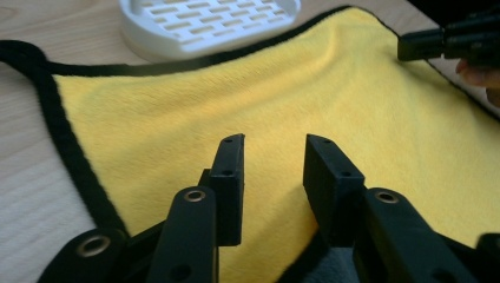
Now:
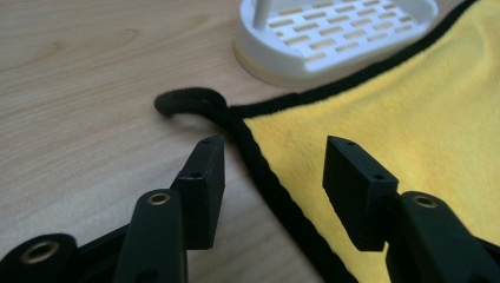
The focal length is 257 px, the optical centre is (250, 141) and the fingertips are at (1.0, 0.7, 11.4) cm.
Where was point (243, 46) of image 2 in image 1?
[125, 29]
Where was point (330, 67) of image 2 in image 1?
[206, 49]
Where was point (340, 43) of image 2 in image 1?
[218, 29]
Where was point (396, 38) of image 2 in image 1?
[269, 26]
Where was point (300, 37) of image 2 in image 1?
[182, 23]
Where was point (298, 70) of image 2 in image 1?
[175, 50]
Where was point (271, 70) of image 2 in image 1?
[152, 50]
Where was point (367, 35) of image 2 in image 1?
[243, 24]
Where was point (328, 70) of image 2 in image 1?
[204, 51]
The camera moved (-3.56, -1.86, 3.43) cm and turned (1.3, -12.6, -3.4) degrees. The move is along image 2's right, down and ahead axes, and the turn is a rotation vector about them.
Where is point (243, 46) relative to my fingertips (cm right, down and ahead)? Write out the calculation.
Match in image 1: (125, 29)
Lens distortion: small
Corrected for the turn = (125, 29) rotated by (-1.3, 12.6, 3.4) degrees = (196, 39)
Parallax in x = 196 - 243 = -47 px
Pixels from centre = 196 - 250 = -54 px
Depth = (focal length * move right - pixels from centre * move ahead) / parallax = (257 * (-3.56) - (-54) * 3.43) / (-47) = (-914.92 - (-185.22)) / (-47) = -729.7 / (-47) = 15.5 cm
Right of the camera = (x - centre x) * depth / focal length = (243 - 250) * 15.5 / 257 = -0.4 cm
Down from the camera = (y - centre y) * depth / focal length = (46 - 141) * 15.5 / 257 = -5.7 cm
From the fingertips = (right, down, depth) - fingertips = (-0.4, -5.7, 15.5) - (1.0, 0.7, 11.4) = (-1.4, -6.4, 4.1) cm
Between the fingers? no
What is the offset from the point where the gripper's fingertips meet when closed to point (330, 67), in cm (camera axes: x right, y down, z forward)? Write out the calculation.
Match in image 1: (206, 49)
Lens distortion: small
Corrected for the turn = (206, 49) rotated by (-1.3, 12.6, 3.4) degrees = (268, 56)
Parallax in x = 268 - 330 = -62 px
Pixels from centre = 268 - 250 = 18 px
Depth = (focal length * move right - pixels from centre * move ahead) / parallax = (257 * (-3.56) - 18 * 3.43) / (-62) = (-914.92 - 61.74) / (-62) = -976.66 / (-62) = 15.8 cm
Right of the camera = (x - centre x) * depth / focal length = (330 - 250) * 15.8 / 257 = 4.9 cm
Down from the camera = (y - centre y) * depth / focal length = (67 - 141) * 15.8 / 257 = -4.5 cm
From the fingertips = (right, down, depth) - fingertips = (4.9, -4.5, 15.8) - (1.0, 0.7, 11.4) = (3.9, -5.2, 4.4) cm
Between the fingers? no
